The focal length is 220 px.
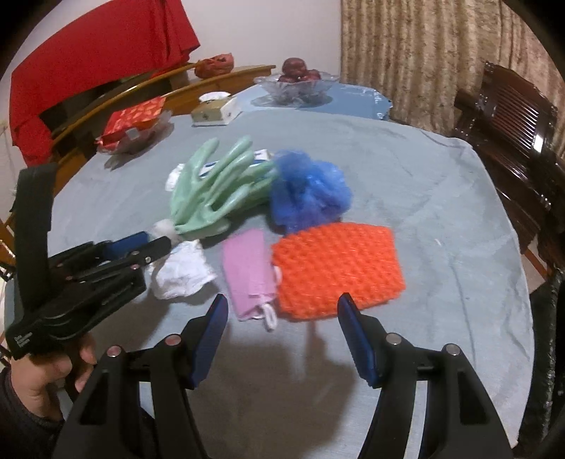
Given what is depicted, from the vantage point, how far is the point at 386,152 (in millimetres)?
333

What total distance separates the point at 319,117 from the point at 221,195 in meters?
0.356

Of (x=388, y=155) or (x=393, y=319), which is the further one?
(x=388, y=155)

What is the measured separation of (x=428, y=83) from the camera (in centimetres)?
124.3

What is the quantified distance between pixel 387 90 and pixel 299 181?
2304 mm

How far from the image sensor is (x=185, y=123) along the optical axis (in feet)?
1.854

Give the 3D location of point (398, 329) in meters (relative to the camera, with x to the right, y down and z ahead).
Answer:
(0.099, 0.077, 0.157)

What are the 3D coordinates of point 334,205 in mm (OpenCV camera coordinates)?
(49, -33, 198)

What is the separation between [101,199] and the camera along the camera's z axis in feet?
1.160

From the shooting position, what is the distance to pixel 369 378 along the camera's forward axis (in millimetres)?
60

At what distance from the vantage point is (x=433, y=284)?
0.582ft

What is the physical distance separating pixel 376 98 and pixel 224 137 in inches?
29.67

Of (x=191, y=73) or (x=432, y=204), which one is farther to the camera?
(x=191, y=73)

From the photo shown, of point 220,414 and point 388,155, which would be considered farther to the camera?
point 388,155

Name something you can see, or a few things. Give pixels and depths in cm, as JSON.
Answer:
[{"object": "blue plastic bag", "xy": [307, 190], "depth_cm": 19.3}, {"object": "pink face mask", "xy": [249, 273], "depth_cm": 17.7}]

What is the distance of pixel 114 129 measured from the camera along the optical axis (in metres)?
0.413

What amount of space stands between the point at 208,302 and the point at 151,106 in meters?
0.628

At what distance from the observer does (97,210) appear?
326 mm
